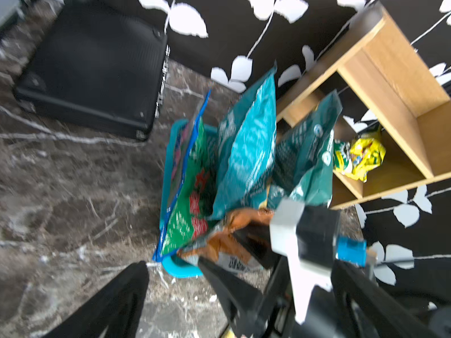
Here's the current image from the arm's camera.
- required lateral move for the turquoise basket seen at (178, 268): left
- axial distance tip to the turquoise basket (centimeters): 11.7
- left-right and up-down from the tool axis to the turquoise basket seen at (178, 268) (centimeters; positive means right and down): [-8.9, 16.1]
